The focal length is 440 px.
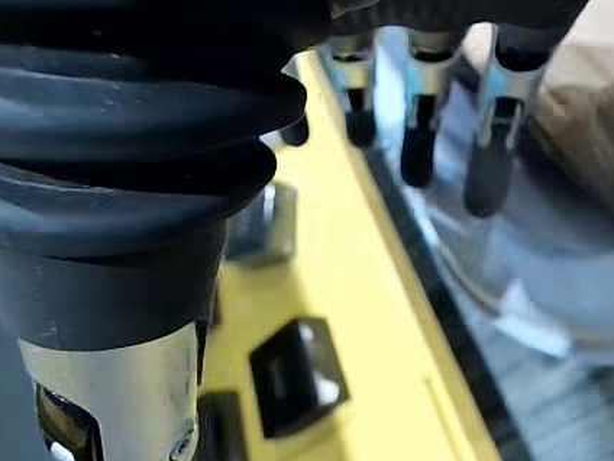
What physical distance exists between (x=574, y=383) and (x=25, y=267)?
592 millimetres

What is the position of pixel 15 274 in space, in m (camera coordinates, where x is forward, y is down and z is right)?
(0.059, 0.005, -0.036)

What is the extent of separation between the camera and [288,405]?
0.521 metres

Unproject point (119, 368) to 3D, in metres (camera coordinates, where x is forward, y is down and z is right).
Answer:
(0.069, 0.020, -0.027)

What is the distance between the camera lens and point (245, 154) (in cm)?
6.4

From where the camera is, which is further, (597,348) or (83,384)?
(597,348)

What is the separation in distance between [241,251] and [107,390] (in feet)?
1.742

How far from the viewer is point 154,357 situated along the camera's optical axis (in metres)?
0.071

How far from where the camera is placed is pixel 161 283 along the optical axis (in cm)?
6.3

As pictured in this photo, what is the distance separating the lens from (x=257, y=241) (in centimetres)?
60.2

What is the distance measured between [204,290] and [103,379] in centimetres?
1.9

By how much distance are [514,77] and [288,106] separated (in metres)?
0.074

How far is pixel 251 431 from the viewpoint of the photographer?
1.892ft

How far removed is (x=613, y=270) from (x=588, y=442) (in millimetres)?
499

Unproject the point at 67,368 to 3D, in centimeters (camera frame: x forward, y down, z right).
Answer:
(6.8, 1.9, -3.4)

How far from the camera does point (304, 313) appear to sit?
57.2 cm

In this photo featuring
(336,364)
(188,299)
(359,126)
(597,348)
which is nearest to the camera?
(188,299)

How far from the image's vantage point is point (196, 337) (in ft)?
0.253

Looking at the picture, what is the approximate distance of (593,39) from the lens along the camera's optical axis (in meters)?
0.118

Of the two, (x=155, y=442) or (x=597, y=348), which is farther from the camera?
(x=597, y=348)

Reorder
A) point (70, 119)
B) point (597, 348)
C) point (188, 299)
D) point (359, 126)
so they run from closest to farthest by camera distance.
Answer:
1. point (70, 119)
2. point (188, 299)
3. point (597, 348)
4. point (359, 126)

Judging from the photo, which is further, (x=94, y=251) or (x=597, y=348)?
(x=597, y=348)

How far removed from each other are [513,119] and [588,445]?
1.739 ft
